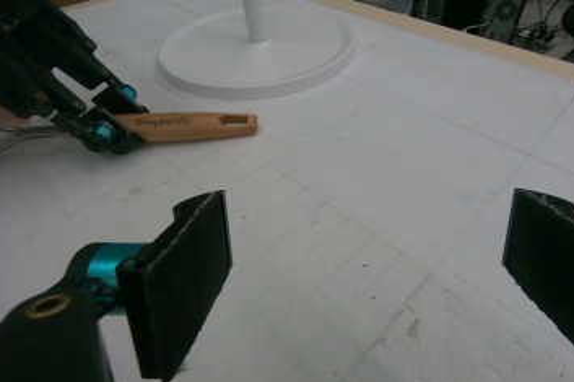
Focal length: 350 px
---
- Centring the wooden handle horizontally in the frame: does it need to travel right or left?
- Right
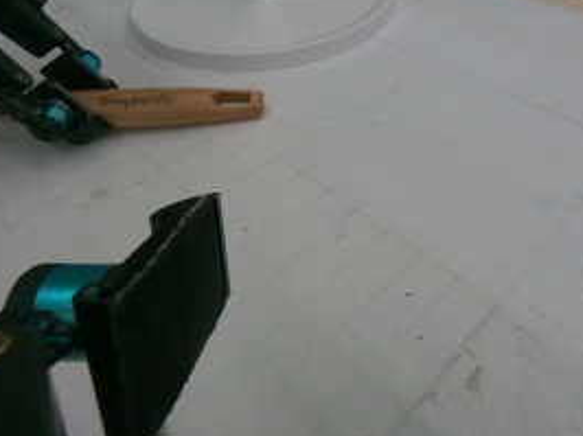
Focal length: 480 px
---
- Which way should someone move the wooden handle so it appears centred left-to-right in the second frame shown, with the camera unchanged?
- Right
